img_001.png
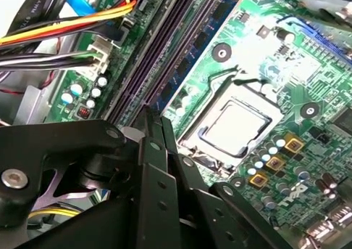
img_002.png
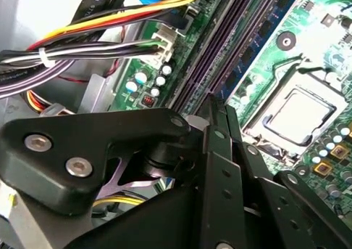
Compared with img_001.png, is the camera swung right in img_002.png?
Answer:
No
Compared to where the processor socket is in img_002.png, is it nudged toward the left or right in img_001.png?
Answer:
Left
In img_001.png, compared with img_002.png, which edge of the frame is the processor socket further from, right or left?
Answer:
Right
